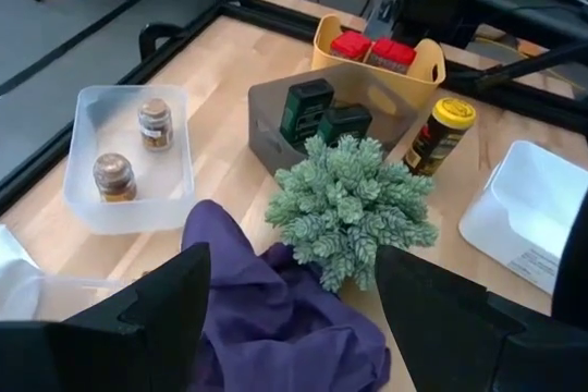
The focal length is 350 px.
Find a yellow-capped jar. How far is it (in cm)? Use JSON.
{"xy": [440, 135], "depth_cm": 43.8}
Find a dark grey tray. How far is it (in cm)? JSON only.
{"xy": [266, 114], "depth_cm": 42.6}
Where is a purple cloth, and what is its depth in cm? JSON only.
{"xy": [266, 305], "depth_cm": 30.6}
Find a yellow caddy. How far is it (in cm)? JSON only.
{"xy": [431, 65], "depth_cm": 58.2}
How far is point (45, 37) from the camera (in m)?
2.09
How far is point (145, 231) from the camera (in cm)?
39.2
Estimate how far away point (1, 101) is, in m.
1.69
